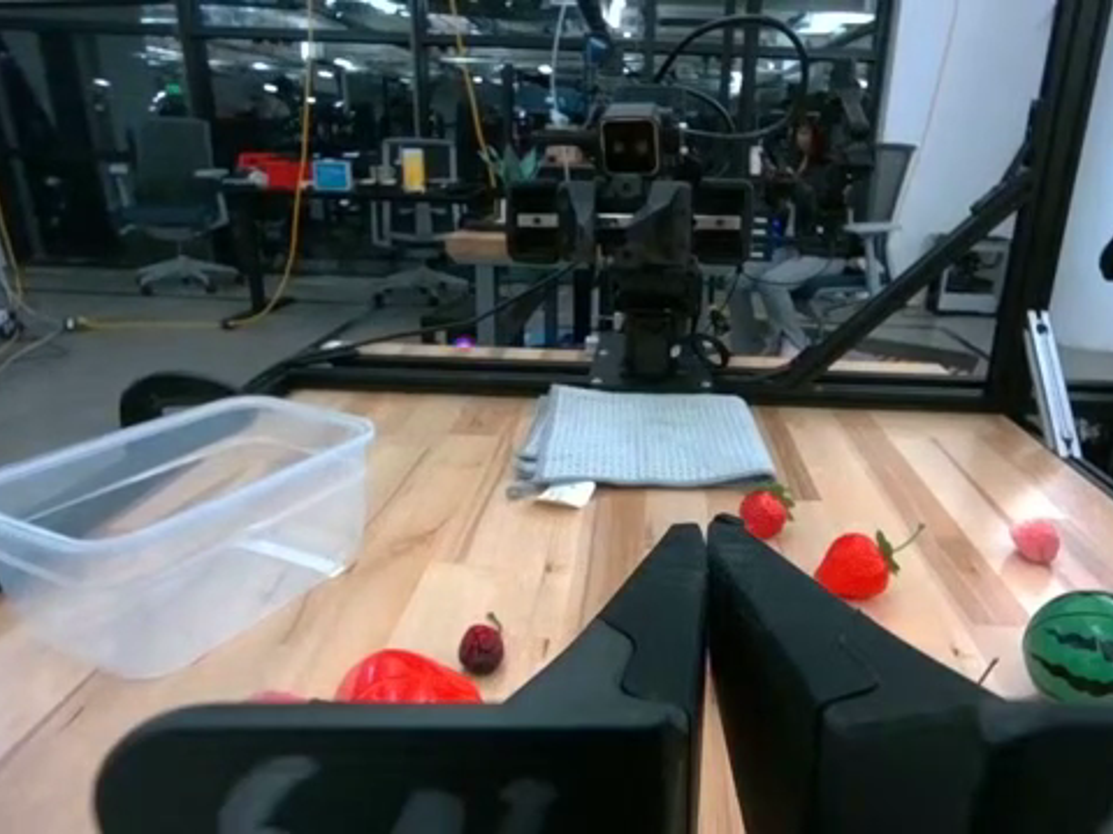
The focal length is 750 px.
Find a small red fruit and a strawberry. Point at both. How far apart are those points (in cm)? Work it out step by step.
Small red fruit: at (481, 647), depth ≈ 37.2 cm
Strawberry: at (859, 566), depth ≈ 43.2 cm
Offset in the image plane ≈ 20.7 cm
Depth offset = 43.2 - 37.2 = 6.0 cm
Straight-line distance = sqrt(offset in the image plane^2 + depth offset^2) = sqrt(20.7^2 + 6.0^2) = 21.6 cm
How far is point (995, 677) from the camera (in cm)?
38.9
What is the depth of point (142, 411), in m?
0.661
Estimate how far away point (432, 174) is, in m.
4.253
